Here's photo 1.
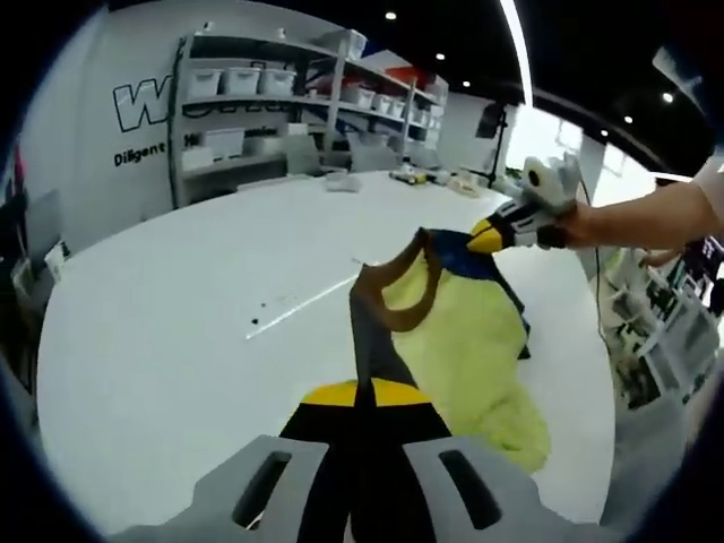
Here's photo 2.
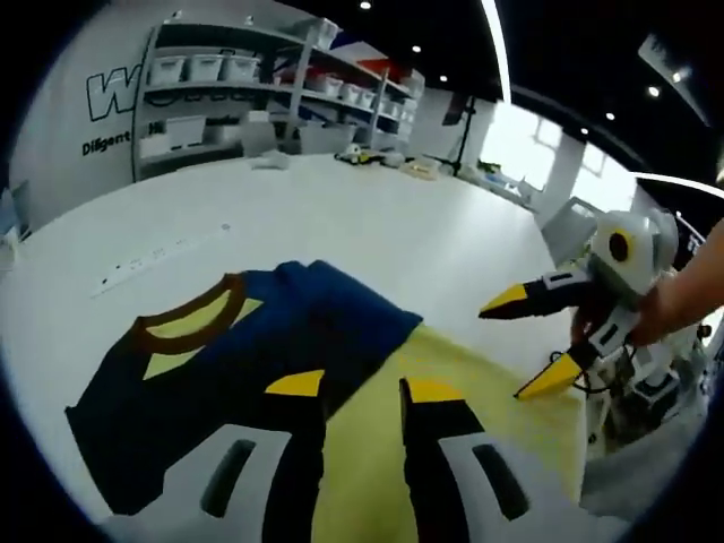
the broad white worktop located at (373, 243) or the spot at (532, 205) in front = the broad white worktop located at (373, 243)
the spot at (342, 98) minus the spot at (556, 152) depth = -121.3 cm
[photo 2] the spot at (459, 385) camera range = 19.2 cm
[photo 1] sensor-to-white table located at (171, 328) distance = 24.5 cm
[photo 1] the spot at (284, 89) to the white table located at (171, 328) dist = 210.6 cm
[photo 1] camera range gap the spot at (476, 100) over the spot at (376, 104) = 145.6 cm
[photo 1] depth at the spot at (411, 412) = 7.5 cm
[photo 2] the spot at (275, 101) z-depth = 218.6 cm
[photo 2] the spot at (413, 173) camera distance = 112.2 cm
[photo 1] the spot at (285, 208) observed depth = 64.4 cm
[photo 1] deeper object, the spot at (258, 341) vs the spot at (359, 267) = the spot at (359, 267)
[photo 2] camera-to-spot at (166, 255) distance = 25.0 cm
